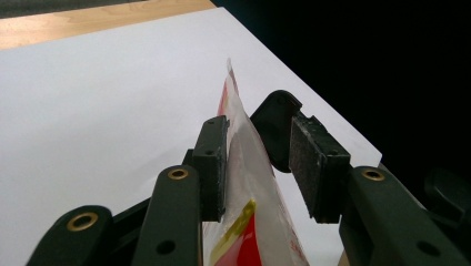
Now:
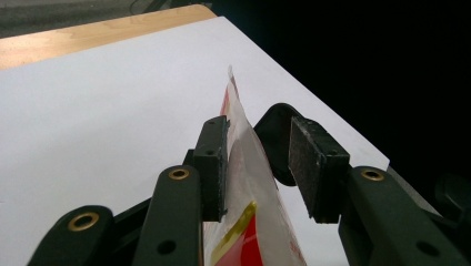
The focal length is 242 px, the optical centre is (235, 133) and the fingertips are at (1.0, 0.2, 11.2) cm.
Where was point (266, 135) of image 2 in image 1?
[264, 124]
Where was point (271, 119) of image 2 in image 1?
[270, 106]
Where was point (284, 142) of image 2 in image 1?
[284, 133]
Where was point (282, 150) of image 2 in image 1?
[282, 140]
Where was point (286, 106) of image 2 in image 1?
[285, 93]
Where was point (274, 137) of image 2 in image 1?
[274, 128]
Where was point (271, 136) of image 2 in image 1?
[270, 126]
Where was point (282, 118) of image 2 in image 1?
[281, 105]
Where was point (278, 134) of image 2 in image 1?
[277, 124]
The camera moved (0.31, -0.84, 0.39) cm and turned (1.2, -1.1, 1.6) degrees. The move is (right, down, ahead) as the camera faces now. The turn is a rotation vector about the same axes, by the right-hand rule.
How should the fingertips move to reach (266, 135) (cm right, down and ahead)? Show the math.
Match in image 1: (264, 124)
Lens distortion: small
With the camera's turn undone = (264, 124) rotated by (-1.2, 1.1, -1.6) degrees = (269, 128)
Disparity in y = 128 − 135 = -7 px, too small to triangulate
Depth by eye ≈ 24.3 cm
Right of the camera = (x − centre x) × depth ÷ focal length = (266 − 235) × 24.3 ÷ 242 = 3.1 cm
Down from the camera = (y − centre y) × depth ÷ focal length = (135 − 133) × 24.3 ÷ 242 = 0.2 cm
From the fingertips = (right, down, depth) − fingertips = (3.1, 0.2, 24.3) − (1.0, 0.2, 11.2) = (2.1, 0.0, 13.1) cm
Between the fingers? no
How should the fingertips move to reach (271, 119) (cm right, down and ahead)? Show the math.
Match in image 1: (270, 106)
Lens distortion: small
With the camera's turn undone = (270, 106) rotated by (-1.2, 1.1, -1.6) degrees = (274, 110)
Disparity in y = 110 − 119 = -9 px, too small to triangulate
Depth by eye ≈ 23.3 cm
Right of the camera = (x − centre x) × depth ÷ focal length = (271 − 235) × 23.3 ÷ 242 = 3.5 cm
Down from the camera = (y − centre y) × depth ÷ focal length = (119 − 133) × 23.3 ÷ 242 = -1.3 cm
From the fingertips = (right, down, depth) − fingertips = (3.5, -1.3, 23.3) − (1.0, 0.2, 11.2) = (2.5, -1.5, 12.1) cm
Between the fingers? no
